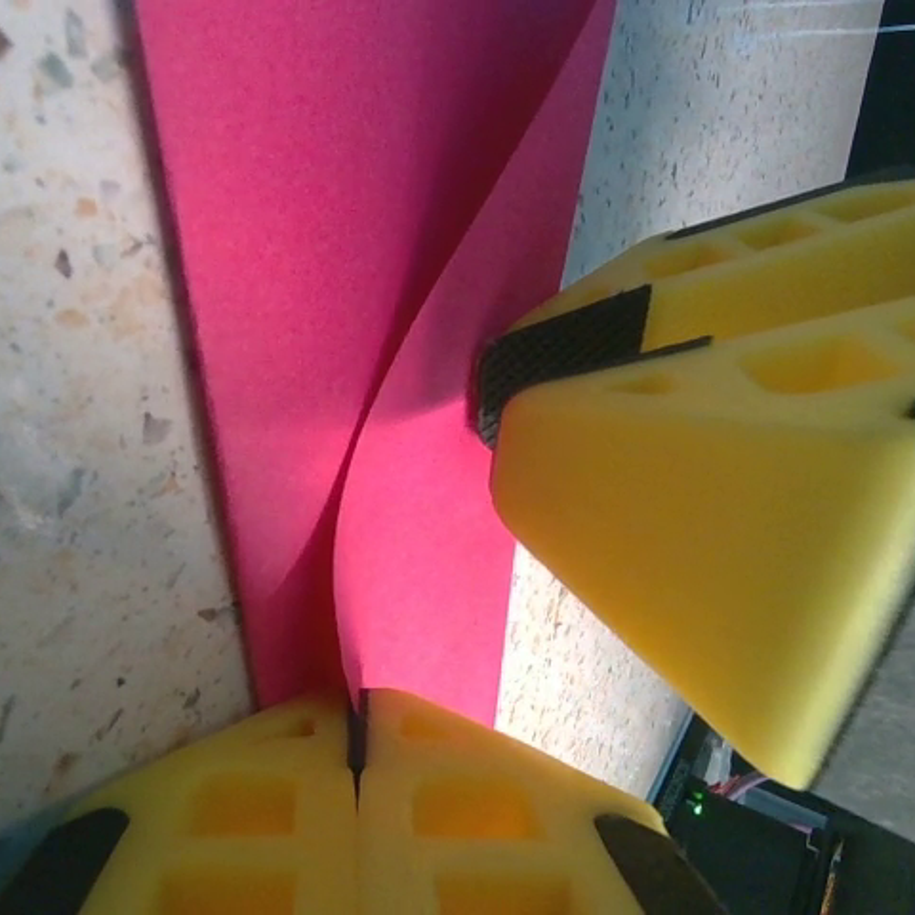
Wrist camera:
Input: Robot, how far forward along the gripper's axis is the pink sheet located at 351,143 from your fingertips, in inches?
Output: about 0.5 in
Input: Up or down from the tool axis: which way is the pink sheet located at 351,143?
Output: up
